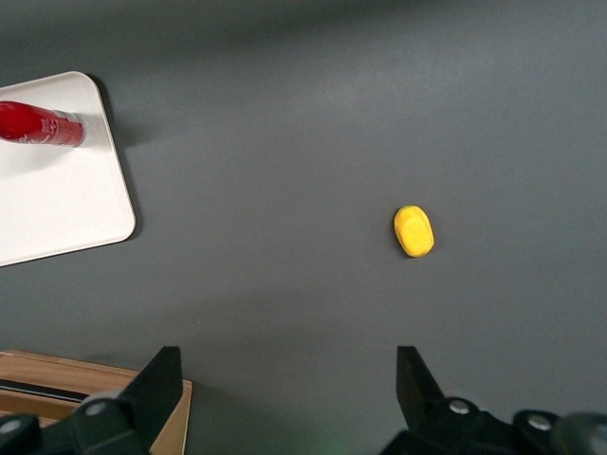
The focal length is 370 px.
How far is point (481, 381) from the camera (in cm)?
62.5
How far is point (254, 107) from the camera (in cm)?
55.6
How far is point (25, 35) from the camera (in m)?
0.543
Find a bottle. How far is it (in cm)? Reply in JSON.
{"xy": [26, 123], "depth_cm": 43.7}
